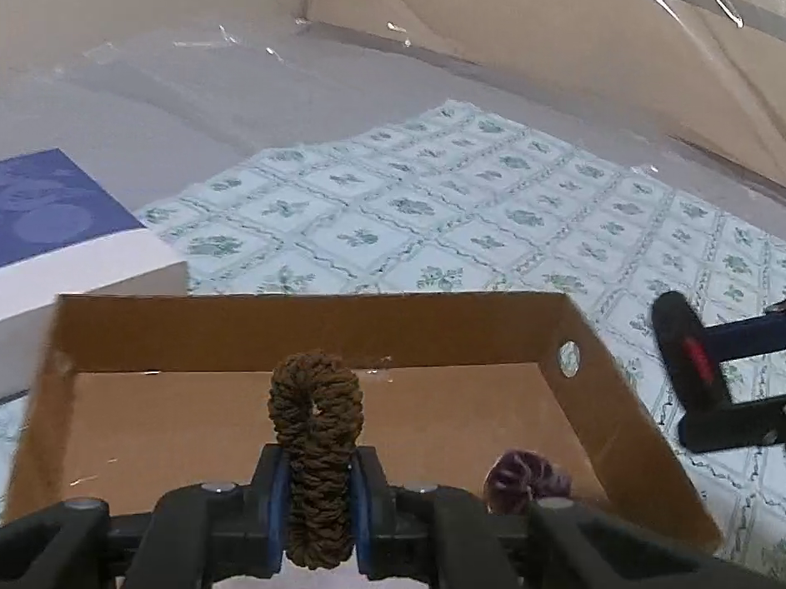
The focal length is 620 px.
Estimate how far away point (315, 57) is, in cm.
117.5
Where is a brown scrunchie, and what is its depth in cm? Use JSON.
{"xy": [315, 448], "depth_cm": 12.9}
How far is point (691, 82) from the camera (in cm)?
105.0
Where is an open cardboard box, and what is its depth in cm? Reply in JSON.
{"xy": [632, 431], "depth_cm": 32.7}
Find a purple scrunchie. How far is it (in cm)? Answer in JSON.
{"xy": [528, 479], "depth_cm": 30.2}
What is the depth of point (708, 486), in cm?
35.4
